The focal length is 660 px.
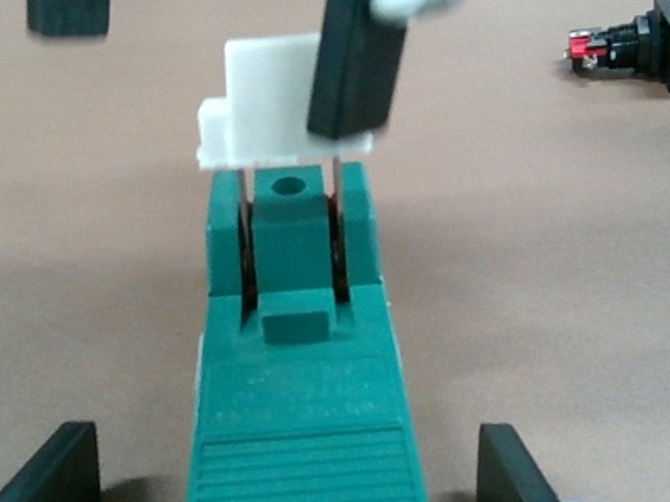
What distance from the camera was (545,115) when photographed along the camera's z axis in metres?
0.30

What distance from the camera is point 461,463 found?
6.20 inches

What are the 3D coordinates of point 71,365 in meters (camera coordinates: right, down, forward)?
(-0.074, 0.032, 0.186)

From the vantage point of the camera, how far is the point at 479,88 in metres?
0.33

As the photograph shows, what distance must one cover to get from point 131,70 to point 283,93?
0.792 ft

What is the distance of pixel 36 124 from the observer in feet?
1.01

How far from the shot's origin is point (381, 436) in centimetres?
12.6

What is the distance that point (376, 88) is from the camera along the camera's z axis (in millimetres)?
142

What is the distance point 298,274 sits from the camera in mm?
157

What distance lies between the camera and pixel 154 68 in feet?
1.17

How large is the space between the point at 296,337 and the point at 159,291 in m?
0.08

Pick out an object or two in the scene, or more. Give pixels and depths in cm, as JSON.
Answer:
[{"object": "block", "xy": [307, 445], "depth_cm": 12.5}]

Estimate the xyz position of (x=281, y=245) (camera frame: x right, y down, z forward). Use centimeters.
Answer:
(-1.3, -0.1, 15.6)

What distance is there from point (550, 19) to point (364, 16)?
0.32m

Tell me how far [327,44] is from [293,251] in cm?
4.8

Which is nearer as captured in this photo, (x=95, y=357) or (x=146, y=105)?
(x=95, y=357)

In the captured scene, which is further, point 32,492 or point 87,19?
point 87,19

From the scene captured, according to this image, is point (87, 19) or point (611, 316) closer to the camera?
point (87, 19)
